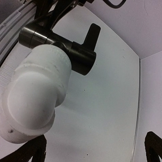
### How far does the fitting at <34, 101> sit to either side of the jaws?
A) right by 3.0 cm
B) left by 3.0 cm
B

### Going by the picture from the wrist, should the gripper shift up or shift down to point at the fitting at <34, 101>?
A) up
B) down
A

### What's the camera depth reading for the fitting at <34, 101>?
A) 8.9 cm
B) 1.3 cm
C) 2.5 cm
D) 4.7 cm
D

